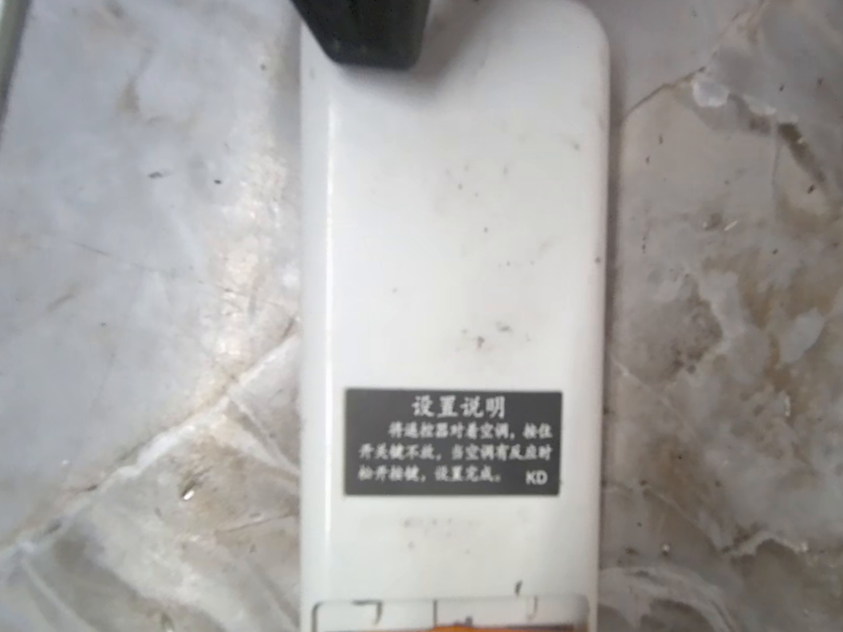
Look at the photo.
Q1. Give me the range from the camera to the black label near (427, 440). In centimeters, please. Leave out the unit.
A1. 9.2

